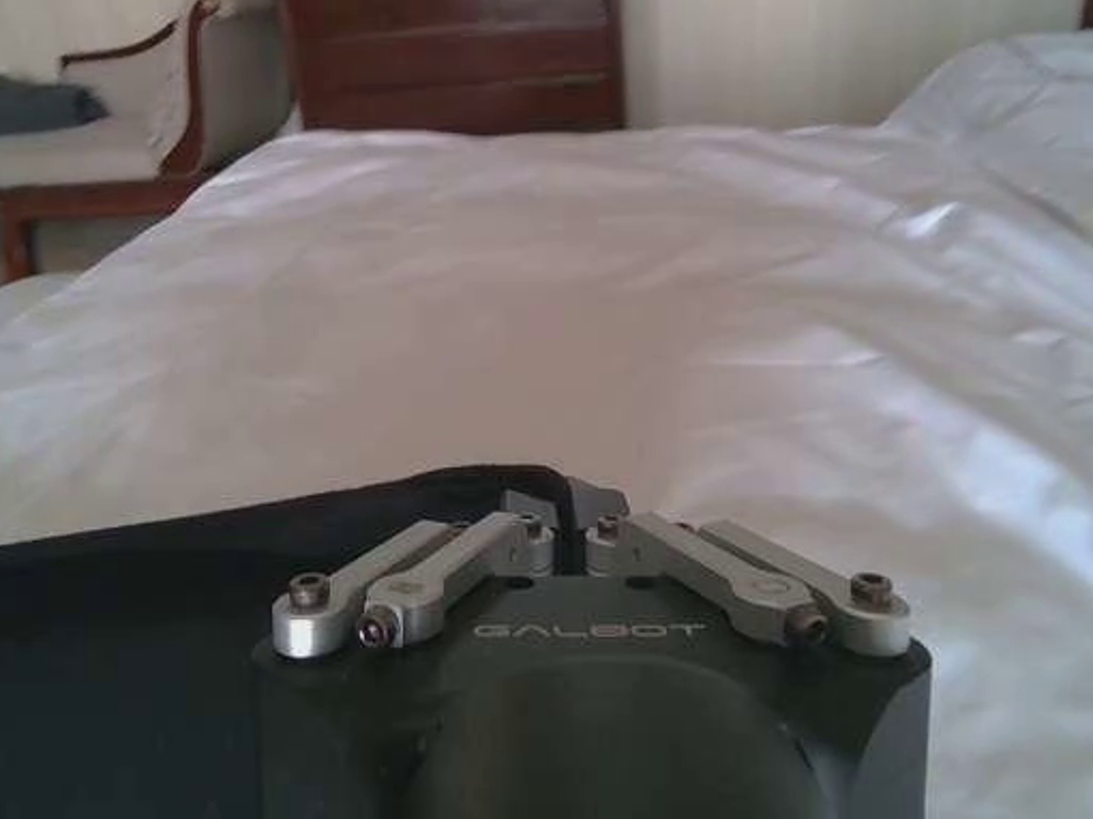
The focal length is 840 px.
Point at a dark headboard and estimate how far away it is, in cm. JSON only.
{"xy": [470, 37], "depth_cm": 278.4}
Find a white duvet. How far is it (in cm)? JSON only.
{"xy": [911, 348], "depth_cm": 60.9}
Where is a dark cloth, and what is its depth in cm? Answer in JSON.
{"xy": [11, 106], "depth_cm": 326.8}
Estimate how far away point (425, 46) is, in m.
2.81
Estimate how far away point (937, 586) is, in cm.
42.1
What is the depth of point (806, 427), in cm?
54.0
